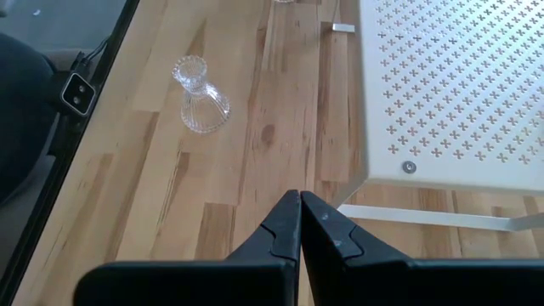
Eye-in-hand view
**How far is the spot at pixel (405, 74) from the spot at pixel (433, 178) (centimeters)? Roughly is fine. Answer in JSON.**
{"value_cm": 9}

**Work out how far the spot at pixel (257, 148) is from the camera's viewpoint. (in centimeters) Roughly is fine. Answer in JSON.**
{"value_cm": 37}

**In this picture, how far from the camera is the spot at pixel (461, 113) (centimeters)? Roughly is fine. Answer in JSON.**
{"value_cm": 21}

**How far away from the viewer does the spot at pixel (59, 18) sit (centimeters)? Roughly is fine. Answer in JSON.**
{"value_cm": 155}

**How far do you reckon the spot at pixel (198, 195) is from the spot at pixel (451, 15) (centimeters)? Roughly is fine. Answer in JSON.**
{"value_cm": 33}

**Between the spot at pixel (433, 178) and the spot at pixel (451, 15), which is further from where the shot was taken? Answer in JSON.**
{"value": "spot at pixel (451, 15)"}

